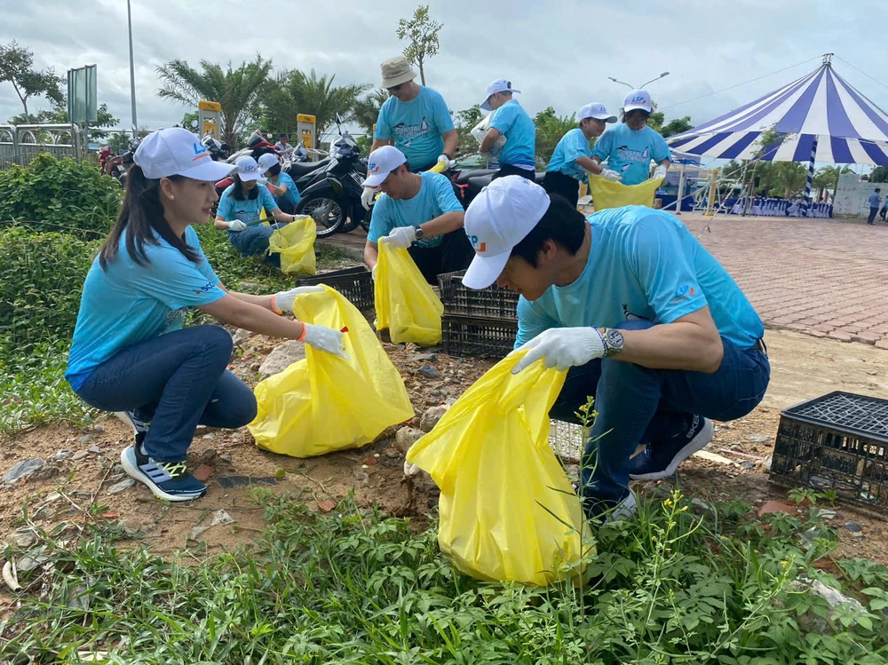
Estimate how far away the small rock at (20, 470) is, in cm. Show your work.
Edges: (2, 479), (43, 460)
Real size ≈ 16.6 cm
Apparent size = √((43 - 2)² + (479 - 460)²) = 45 px
Focal length ≈ 650 px
Depth = focal length · real size / apparent size = 650 · 16.6 / 45 = 239.8 cm
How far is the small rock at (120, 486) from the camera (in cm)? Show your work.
Edges: (108, 493), (134, 480)
Real size ≈ 10.2 cm
Apparent size = √((134 - 108)² + (493 - 480)²) = 29 px
Depth = focal length · real size / apparent size = 650 · 10.2 / 29 = 228.6 cm
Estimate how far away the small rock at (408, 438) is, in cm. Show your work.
Edges: (419, 429), (399, 450)
Real size ≈ 11.6 cm
Apparent size = √((419 - 399)² + (450 - 429)²) = 29 px
Depth = focal length · real size / apparent size = 650 · 11.6 / 29 = 260.0 cm
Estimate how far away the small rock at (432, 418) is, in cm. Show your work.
Edges: (445, 404), (423, 431)
Real size ≈ 14.2 cm
Apparent size = √((445 - 423)² + (431 - 404)²) = 35 px
Depth = focal length · real size / apparent size = 650 · 14.2 / 35 = 263.7 cm
